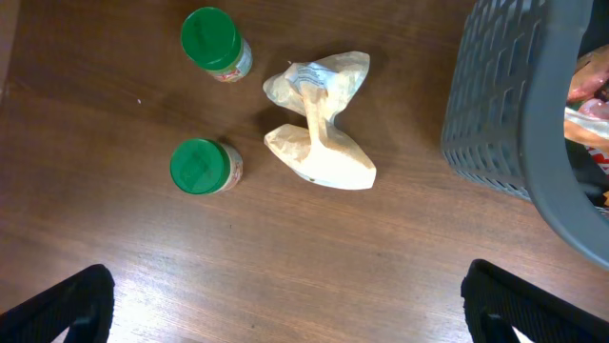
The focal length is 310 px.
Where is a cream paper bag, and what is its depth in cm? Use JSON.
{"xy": [314, 90], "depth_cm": 36.3}
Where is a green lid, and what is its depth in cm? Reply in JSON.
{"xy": [200, 158], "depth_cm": 35.4}
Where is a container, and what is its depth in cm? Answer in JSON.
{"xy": [523, 46], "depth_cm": 18.8}
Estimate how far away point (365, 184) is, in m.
0.391
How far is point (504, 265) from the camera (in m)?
0.405
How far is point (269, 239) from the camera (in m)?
0.432
